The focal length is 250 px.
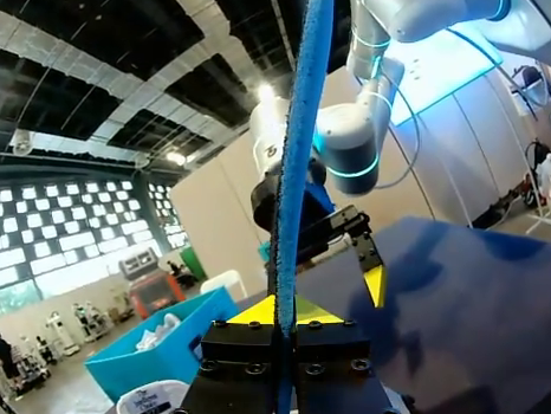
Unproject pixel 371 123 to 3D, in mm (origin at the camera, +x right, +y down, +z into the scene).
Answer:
(159, -138, 376)

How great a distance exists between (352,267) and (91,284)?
25.559 feet

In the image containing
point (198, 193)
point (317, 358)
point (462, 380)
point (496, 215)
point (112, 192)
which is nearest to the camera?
point (317, 358)

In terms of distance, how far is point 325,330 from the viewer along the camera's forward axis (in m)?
0.080

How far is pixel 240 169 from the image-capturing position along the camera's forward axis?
2.463 m

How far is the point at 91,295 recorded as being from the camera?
551.4 cm

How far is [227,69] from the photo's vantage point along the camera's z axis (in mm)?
6072

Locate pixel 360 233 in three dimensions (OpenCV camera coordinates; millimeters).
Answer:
(88, 28, 251)

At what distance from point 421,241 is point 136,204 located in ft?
28.448

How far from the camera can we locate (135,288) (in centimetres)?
296.5

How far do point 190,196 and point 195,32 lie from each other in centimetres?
440.2

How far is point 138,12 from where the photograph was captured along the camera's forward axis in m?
3.320

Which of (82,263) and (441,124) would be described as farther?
(82,263)

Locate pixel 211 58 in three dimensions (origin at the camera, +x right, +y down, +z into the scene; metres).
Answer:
(-1.695, -3.785, 5.460)

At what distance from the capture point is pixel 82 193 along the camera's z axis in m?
6.232

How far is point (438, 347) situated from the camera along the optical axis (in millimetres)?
226

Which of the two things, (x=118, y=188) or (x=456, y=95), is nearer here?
(x=456, y=95)

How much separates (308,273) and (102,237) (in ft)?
25.470

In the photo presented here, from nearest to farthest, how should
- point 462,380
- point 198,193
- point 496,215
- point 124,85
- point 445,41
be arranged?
1. point 462,380
2. point 445,41
3. point 496,215
4. point 198,193
5. point 124,85

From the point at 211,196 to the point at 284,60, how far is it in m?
5.745

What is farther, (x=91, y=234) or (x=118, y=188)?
(x=118, y=188)

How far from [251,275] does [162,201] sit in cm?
638.1

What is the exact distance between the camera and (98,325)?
5308 mm
